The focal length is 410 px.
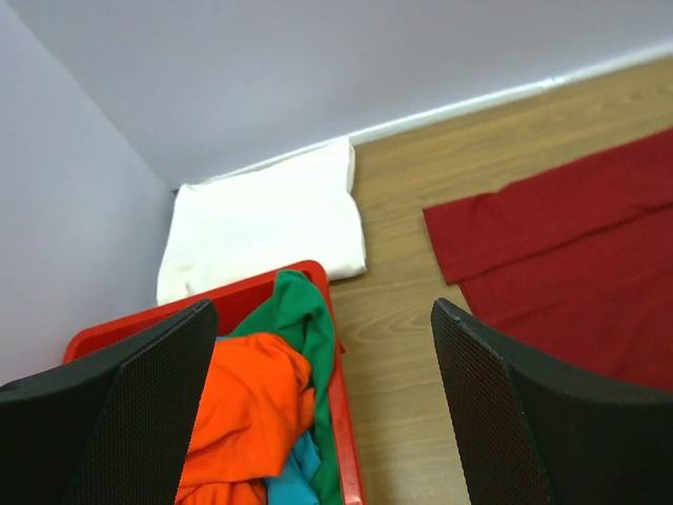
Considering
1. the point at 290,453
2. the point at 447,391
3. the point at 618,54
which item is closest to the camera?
the point at 447,391

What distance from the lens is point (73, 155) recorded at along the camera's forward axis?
0.516m

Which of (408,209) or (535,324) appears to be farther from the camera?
(408,209)

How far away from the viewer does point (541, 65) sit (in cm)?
57.3

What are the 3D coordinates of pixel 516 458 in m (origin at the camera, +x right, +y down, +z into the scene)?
(0.035, 0.040, 0.081)

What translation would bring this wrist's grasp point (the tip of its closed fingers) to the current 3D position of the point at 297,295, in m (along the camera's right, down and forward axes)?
(-0.028, 0.012, 0.184)

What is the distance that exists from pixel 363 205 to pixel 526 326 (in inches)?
9.86

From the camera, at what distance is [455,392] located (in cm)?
12.3

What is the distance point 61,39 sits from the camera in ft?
1.670

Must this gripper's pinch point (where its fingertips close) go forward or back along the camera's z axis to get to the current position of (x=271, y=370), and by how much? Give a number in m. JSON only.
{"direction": "forward", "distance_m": 0.178}

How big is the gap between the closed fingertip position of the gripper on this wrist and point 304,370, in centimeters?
20.1

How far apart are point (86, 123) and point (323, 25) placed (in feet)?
1.124

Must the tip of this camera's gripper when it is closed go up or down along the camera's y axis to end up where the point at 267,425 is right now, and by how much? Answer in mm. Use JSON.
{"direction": "down", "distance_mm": 107}

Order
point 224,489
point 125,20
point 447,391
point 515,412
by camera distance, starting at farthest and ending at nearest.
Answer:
point 125,20
point 224,489
point 447,391
point 515,412

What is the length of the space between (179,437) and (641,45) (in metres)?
0.721

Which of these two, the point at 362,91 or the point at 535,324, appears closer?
the point at 535,324

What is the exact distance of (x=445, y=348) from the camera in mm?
135

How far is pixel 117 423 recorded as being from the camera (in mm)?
84

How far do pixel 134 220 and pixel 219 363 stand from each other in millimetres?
357

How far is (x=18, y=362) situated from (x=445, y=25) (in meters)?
0.612

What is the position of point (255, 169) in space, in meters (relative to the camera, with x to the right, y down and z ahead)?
(-0.138, -0.143, 0.674)

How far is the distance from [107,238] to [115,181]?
9.2cm

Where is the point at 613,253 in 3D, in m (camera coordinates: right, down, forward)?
(0.268, -0.004, 0.399)

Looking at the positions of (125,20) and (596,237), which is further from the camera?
(125,20)

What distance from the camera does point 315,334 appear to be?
1.110ft

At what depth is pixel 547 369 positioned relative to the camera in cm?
8.3

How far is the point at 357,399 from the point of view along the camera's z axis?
15.39 inches
